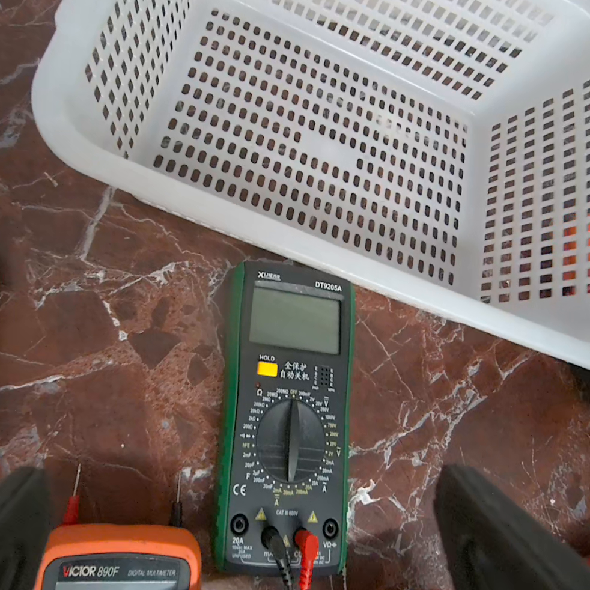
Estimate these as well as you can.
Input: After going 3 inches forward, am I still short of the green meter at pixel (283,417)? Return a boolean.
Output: true
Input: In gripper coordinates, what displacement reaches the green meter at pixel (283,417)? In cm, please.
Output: 2.5 centimeters right; 10.5 centimeters down; 11.6 centimeters forward.
